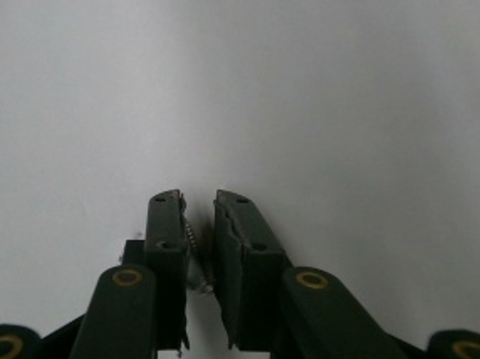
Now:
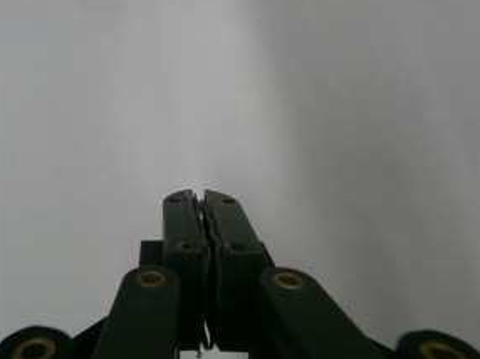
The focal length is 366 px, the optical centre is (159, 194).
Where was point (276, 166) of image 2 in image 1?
[195, 169]
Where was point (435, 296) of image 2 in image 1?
[389, 326]
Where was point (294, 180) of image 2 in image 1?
[218, 185]
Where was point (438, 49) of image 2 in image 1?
[393, 14]
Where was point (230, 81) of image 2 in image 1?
[141, 62]
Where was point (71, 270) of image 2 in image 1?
out of view
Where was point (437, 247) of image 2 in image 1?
[391, 264]
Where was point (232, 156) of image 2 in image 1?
[142, 158]
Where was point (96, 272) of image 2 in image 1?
out of view
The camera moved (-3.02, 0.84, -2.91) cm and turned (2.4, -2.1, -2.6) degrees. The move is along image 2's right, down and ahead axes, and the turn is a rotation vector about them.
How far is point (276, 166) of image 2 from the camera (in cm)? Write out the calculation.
Same point in image 1: (195, 169)
Lens distortion: small
Without the rotation = (195, 169) rotated by (-2.4, 2.1, 2.6) degrees = (209, 186)
Shift in x = 209 - 276 = -67 px
Pixels from centre = 209 - 159 = 50 px
Depth = (focal length * move right - pixels from centre * move ahead) / shift = (366 * (-3.02) - 50 * (-2.91)) / (-67) = (-1105.32 - (-145.5)) / (-67) = -959.82 / (-67) = 14.3 cm
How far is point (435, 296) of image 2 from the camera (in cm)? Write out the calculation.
Same point in image 1: (389, 326)
Lens distortion: small
Without the rotation = (389, 326) rotated by (-2.4, 2.1, 2.6) degrees = (405, 358)
Shift in y = 358 - 296 = 62 px
Pixels from centre = 358 - 194 = 164 px
Depth = (focal length * move down - pixels from centre * move ahead) / shift = (366 * 0.84 - 164 * (-2.91)) / 62 = (307.44 - (-477.24)) / 62 = 784.68 / 62 = 12.7 cm
